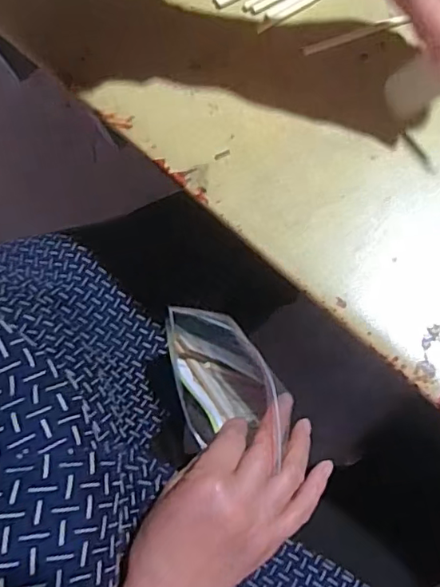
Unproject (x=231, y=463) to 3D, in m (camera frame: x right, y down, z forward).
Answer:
(0.010, 0.109, 0.367)

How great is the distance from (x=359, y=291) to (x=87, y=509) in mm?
180

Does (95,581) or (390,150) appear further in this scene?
(390,150)

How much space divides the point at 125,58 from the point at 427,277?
0.800 ft

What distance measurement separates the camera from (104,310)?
0.52 m

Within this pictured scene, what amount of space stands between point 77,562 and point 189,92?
273 mm

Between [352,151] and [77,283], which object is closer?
[352,151]

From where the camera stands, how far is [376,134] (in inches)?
13.49

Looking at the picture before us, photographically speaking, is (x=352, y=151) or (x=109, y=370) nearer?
(x=352, y=151)

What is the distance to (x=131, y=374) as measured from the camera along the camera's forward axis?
1.649 feet

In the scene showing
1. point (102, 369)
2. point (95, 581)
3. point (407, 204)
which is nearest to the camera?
point (95, 581)

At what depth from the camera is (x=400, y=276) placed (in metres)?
0.32

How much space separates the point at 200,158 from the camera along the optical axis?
1.146 feet

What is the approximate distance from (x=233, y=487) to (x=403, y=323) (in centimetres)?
14.7

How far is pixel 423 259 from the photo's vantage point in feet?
1.05

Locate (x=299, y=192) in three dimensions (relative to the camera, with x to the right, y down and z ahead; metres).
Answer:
(0.050, -0.064, 0.336)

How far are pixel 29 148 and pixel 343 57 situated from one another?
1.00m

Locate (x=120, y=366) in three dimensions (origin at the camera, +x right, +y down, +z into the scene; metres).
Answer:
(-0.084, 0.061, 0.503)

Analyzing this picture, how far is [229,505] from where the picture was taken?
34.2 centimetres

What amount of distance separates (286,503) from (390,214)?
7.89 inches

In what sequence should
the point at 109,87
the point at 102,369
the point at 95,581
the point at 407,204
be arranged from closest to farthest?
the point at 95,581
the point at 407,204
the point at 109,87
the point at 102,369

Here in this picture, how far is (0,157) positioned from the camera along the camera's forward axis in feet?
4.07

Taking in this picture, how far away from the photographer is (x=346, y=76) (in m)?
0.35
